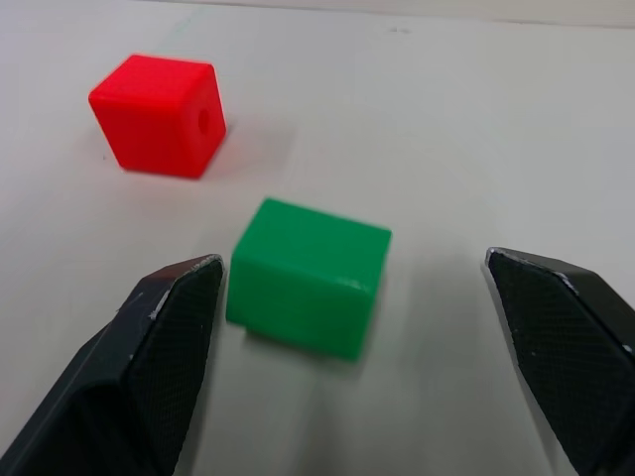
what's the real distance point (394, 333) to the green block located at (309, 288)
Roughly 0.029 m.

what's the real distance point (134, 126) to point (257, 132)
Roughly 0.046 m.

what's the real distance point (229, 323) to point (368, 395)
Roughly 0.038 m.

what's the real distance point (549, 372) to point (277, 399)
Roughly 0.056 m.

is point (134, 126) more distant from the lens than point (394, 333)
(yes/no)
yes

If you measured from the camera, how much farther would point (257, 132) be than point (229, 323)?
Roughly 0.051 m farther from the camera.

